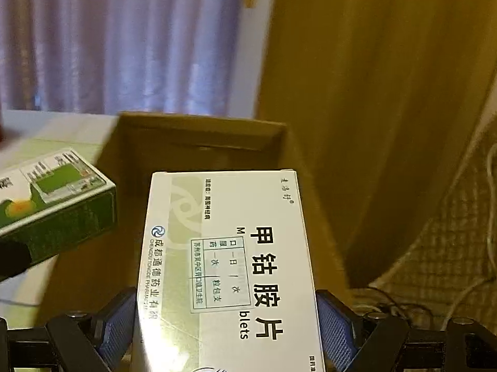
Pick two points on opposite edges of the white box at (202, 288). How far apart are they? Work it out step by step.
Real size ≈ 6.2 cm
Endpoints: (138, 287), (314, 292)
Apparent size = √((314 - 138)² + (292 - 287)²) = 176 px
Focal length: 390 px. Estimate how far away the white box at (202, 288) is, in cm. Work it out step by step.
Distance = focal length × real size / apparent size = 390 × 6.2 / 176 = 13.7 cm
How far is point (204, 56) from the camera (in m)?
1.475
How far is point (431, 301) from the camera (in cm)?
72.6
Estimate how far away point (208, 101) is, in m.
1.597
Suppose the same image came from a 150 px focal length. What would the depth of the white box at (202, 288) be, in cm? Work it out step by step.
Distance = focal length × real size / apparent size = 150 × 6.2 / 176 = 5.3 cm
